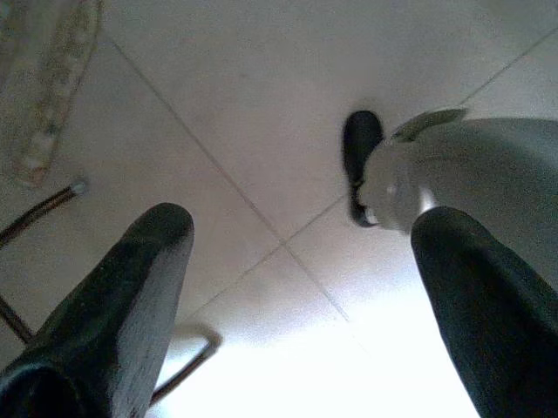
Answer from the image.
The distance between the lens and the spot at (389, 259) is 61.5 centimetres.
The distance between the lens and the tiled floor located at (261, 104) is 59.1 centimetres.
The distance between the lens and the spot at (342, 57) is 56.3 centimetres.
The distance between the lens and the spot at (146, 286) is 6.7 centimetres.
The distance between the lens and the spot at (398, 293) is 62.3 centimetres.
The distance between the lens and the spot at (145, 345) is 6.8 centimetres.
